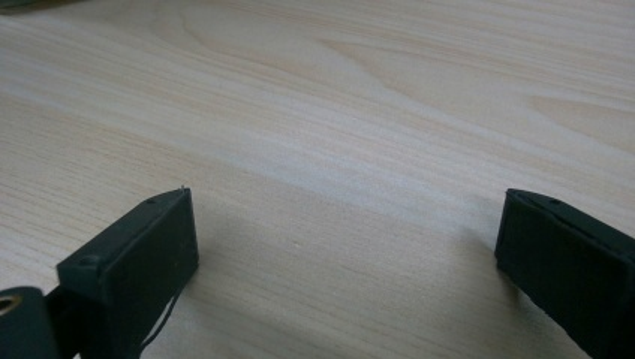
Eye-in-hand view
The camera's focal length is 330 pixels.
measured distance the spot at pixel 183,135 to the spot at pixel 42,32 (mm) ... 96
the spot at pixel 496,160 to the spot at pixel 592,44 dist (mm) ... 84
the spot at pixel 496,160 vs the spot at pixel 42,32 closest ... spot at pixel 496,160
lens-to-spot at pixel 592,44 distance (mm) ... 144
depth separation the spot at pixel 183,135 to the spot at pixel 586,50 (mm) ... 21
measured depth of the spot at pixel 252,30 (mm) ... 149
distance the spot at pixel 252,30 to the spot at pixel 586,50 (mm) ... 149
